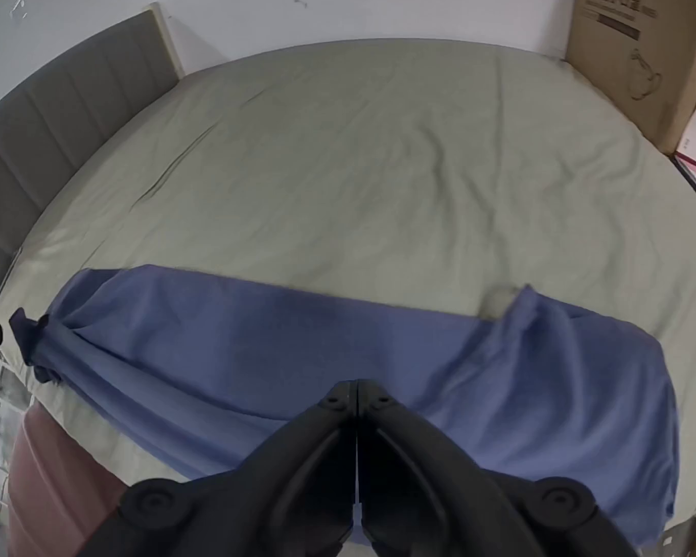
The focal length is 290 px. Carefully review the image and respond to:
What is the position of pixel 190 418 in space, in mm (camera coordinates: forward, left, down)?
(180, 117, 105)

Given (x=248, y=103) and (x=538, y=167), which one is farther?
(x=248, y=103)

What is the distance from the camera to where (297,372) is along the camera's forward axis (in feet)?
0.66

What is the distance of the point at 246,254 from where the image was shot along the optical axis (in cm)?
27.4

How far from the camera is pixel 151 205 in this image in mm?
354

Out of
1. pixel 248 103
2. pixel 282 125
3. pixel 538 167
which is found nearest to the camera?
pixel 538 167

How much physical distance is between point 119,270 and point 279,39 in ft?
3.26

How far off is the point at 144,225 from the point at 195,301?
7.20 inches

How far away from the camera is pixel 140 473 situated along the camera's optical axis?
165 mm

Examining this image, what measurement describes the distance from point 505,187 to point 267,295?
0.27 m

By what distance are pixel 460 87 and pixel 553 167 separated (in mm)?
267

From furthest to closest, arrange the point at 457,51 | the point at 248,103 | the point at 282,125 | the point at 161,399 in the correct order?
the point at 457,51 > the point at 248,103 > the point at 282,125 > the point at 161,399

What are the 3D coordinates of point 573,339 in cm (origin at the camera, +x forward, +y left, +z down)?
(17.8, -17.4, 4.9)

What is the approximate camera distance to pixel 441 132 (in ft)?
1.15

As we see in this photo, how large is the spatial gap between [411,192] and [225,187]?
0.766ft

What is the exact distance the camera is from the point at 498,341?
19.4 cm

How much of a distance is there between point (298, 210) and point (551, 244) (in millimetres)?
259

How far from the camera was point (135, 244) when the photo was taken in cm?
31.2

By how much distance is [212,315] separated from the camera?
238 millimetres

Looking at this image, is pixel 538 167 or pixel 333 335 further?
pixel 538 167

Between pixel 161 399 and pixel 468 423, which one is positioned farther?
pixel 161 399

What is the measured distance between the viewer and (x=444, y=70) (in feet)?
1.64

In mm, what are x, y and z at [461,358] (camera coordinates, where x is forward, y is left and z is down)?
(193, -80, 58)
